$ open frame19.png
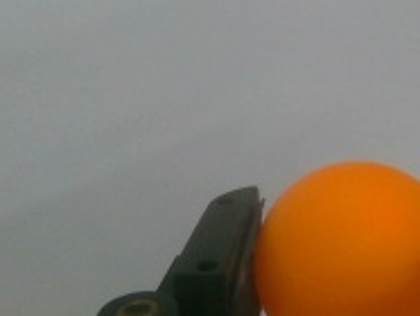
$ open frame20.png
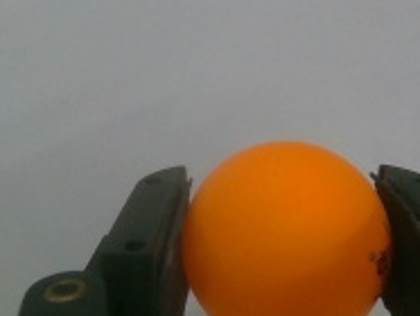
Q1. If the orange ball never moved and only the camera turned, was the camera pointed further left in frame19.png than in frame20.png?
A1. Yes.

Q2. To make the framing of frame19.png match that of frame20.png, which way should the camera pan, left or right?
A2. Right.

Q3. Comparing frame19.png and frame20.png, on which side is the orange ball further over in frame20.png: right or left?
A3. Left.

